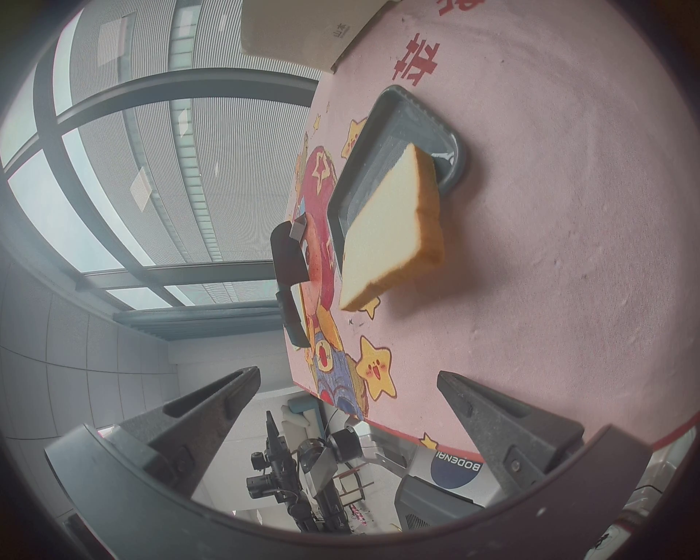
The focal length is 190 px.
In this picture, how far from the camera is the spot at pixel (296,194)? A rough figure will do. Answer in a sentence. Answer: The z-distance from the camera to the spot at pixel (296,194) is 45 cm.
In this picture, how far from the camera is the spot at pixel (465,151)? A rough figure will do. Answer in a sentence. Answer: The z-distance from the camera to the spot at pixel (465,151) is 7 cm.
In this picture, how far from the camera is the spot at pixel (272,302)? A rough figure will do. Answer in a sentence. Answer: The z-distance from the camera to the spot at pixel (272,302) is 218 cm.
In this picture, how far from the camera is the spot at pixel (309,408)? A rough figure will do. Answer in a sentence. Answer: The z-distance from the camera to the spot at pixel (309,408) is 294 cm.
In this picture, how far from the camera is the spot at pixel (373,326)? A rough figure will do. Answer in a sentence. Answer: The z-distance from the camera to the spot at pixel (373,326) is 17 cm.
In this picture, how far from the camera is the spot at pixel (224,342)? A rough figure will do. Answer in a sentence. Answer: The z-distance from the camera to the spot at pixel (224,342) is 307 cm.
